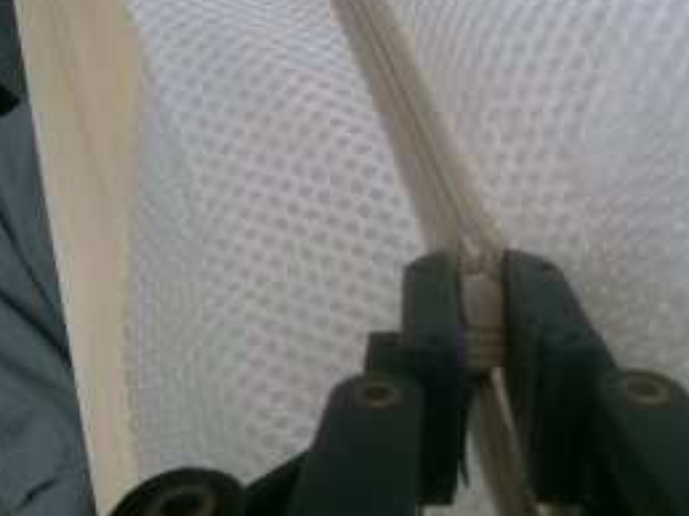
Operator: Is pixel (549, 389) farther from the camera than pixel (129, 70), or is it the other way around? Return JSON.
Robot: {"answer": "pixel (129, 70)"}
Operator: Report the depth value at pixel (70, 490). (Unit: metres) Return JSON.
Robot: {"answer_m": 0.209}
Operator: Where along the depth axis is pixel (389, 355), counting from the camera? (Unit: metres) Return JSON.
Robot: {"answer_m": 0.080}
